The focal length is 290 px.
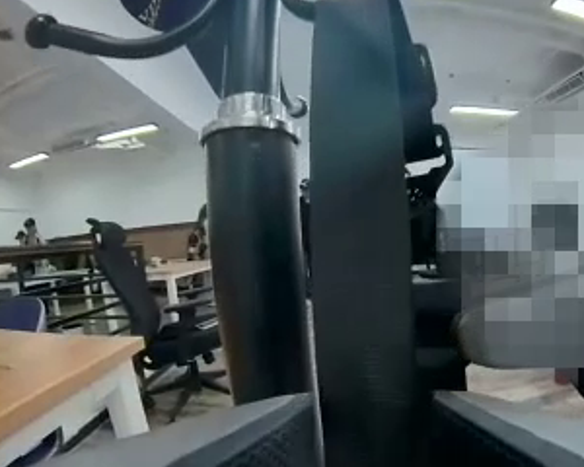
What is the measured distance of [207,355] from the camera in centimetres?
166.7

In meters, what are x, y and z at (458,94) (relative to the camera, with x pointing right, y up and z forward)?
(2.720, 2.478, 4.265)

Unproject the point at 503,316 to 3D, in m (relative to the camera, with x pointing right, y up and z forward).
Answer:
(0.074, -0.030, 0.085)

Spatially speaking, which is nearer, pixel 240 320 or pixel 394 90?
pixel 394 90

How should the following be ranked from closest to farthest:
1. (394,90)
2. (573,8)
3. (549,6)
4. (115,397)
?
(394,90)
(115,397)
(573,8)
(549,6)

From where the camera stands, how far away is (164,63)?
2.54 metres

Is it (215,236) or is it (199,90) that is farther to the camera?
(199,90)

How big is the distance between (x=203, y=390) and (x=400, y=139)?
2.03 metres

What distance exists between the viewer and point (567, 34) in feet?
7.52

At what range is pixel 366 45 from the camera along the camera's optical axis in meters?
0.10

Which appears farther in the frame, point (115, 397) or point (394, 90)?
point (115, 397)

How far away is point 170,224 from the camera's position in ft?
18.85

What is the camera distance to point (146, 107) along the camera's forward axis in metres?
2.50

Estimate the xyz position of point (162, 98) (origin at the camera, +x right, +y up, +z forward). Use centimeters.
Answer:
(-118.1, 118.4, 253.4)

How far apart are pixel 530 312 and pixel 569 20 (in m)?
4.54

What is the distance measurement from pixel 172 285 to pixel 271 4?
251.1cm

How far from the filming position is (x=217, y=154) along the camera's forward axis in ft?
0.48

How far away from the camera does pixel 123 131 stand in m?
4.76

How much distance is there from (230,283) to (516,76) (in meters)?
5.38

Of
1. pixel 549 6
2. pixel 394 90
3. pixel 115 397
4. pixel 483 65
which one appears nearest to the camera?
pixel 394 90

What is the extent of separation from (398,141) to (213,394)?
6.454ft

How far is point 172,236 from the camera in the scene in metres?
5.73
